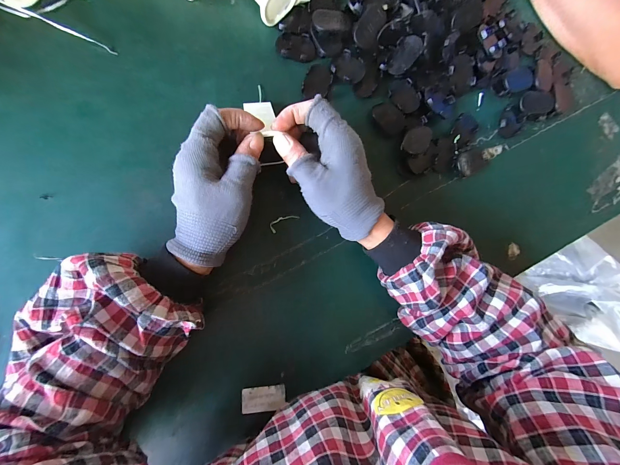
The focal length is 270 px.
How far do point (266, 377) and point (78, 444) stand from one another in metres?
0.149

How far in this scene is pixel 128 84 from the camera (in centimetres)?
27.6

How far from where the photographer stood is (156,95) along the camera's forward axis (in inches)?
11.09

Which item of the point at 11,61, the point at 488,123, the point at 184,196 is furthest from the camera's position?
the point at 488,123

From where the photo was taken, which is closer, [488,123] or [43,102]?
[43,102]

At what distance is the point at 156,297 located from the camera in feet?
0.657

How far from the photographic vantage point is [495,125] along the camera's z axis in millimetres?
341

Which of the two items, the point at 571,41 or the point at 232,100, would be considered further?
the point at 571,41

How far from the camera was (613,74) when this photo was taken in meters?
0.349

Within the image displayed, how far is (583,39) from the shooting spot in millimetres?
344

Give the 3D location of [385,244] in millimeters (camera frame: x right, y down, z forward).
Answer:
(70, 11, 247)

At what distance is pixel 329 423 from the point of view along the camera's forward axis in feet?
0.668

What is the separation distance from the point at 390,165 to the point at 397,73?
0.107 metres

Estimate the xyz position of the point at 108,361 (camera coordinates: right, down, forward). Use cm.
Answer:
(-15.0, 9.6, 19.7)

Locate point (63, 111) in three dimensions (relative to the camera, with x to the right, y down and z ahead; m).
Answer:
(-0.247, -0.121, 0.266)

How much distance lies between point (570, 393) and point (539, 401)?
1.09 inches

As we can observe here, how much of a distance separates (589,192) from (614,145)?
0.268 ft

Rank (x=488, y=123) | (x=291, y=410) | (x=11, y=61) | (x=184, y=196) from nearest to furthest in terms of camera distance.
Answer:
(x=184, y=196) → (x=291, y=410) → (x=11, y=61) → (x=488, y=123)

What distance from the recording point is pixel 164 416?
0.258m

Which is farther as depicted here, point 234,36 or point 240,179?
point 234,36

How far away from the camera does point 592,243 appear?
2.333ft

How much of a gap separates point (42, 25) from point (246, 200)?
271 millimetres

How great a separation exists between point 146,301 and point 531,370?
0.323 metres
